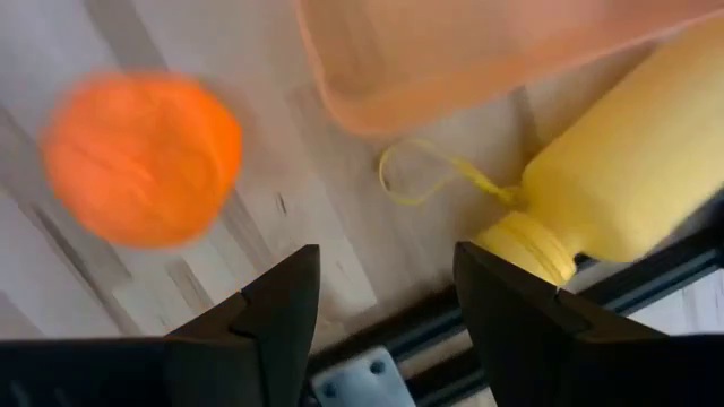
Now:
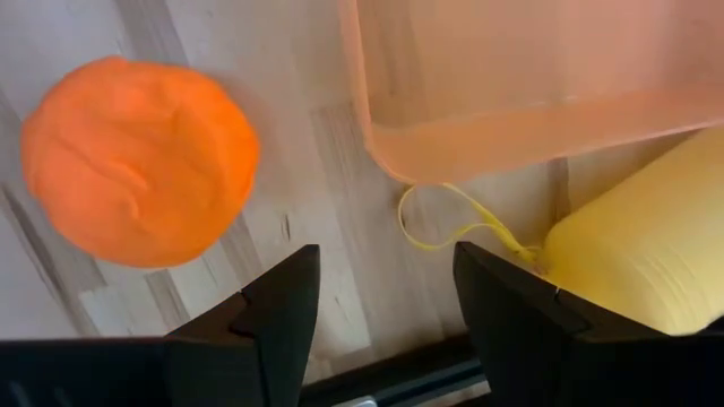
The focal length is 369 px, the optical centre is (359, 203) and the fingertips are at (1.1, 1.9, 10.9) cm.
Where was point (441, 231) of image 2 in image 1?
[423, 186]
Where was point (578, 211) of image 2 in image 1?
[550, 146]
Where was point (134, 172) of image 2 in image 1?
[137, 166]
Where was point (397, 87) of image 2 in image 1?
[357, 61]
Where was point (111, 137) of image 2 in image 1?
[114, 139]
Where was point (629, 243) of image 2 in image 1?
[601, 174]
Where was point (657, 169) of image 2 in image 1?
[617, 94]
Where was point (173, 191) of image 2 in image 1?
[172, 178]
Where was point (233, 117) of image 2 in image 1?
[215, 110]
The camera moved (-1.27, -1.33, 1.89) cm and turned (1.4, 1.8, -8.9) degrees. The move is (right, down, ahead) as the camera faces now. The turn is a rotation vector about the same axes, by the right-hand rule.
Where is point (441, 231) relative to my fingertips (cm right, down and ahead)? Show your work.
Match in image 1: (423, 186)
Lens distortion: small
With the camera's turn undone = (423, 186) rotated by (-1.4, -1.8, 8.9) degrees = (412, 204)
Shift in x = 412 - 441 = -29 px
Pixels from centre = 412 - 359 = 53 px
Depth = (focal length * move right - pixels from centre * move ahead) / shift = (369 * (-1.27) - 53 * 1.89) / (-29) = (-468.63 - 100.17) / (-29) = -568.8 / (-29) = 19.6 cm
Right of the camera = (x - centre x) * depth / focal length = (441 - 359) * 19.6 / 369 = 4.4 cm
Down from the camera = (y - centre y) * depth / focal length = (231 - 203) * 19.6 / 369 = 1.5 cm
Offset = (right, down, depth) - fingertips = (4.4, 1.5, 19.6) - (1.1, 1.9, 10.9) = (3.3, -0.4, 8.7) cm
Between the fingers? no
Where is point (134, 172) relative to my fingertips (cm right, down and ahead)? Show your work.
Match in image 1: (137, 166)
Lens distortion: small
With the camera's turn undone = (137, 166) rotated by (-1.4, -1.8, 8.9) degrees = (130, 139)
Shift in y = 139 - 172 = -33 px
Pixels from centre = 139 - 203 = -64 px
Depth = (focal length * move down - pixels from centre * move ahead) / shift = (369 * (-1.33) - (-64) * 1.89) / (-33) = (-490.77 - (-120.96)) / (-33) = -369.81 / (-33) = 11.2 cm
Right of the camera = (x - centre x) * depth / focal length = (134 - 359) * 11.2 / 369 = -6.8 cm
Down from the camera = (y - centre y) * depth / focal length = (172 - 203) * 11.2 / 369 = -0.9 cm
Offset = (right, down, depth) - fingertips = (-6.8, -0.9, 11.2) - (1.1, 1.9, 10.9) = (-7.9, -2.8, 0.3) cm
Between the fingers? no
